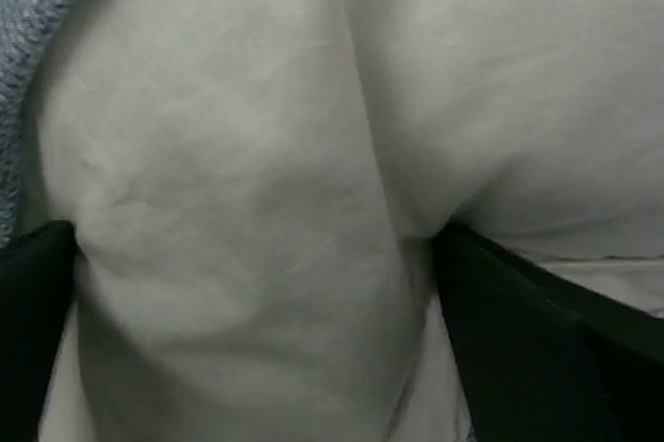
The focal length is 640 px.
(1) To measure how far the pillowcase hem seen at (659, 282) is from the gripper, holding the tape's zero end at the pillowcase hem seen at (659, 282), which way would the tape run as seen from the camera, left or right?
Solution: left
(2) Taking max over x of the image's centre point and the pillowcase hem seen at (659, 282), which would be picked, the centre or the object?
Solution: the object
